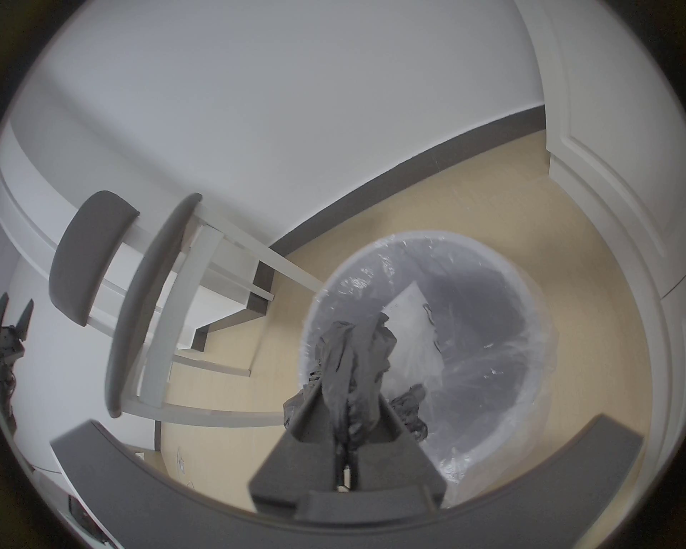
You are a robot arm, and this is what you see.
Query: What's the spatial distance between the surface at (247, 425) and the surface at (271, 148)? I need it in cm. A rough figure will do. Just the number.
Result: 69
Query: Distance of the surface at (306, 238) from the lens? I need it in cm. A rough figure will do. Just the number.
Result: 77
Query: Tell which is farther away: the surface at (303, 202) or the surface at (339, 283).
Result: surface at (303, 202)
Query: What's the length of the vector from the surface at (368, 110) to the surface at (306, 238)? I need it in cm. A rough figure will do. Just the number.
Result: 53
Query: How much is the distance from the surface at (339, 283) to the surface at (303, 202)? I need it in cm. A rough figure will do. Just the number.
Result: 51
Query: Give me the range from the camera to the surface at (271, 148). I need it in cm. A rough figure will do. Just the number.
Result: 46
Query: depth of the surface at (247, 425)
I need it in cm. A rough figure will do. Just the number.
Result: 27
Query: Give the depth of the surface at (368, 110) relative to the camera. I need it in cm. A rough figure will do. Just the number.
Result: 38
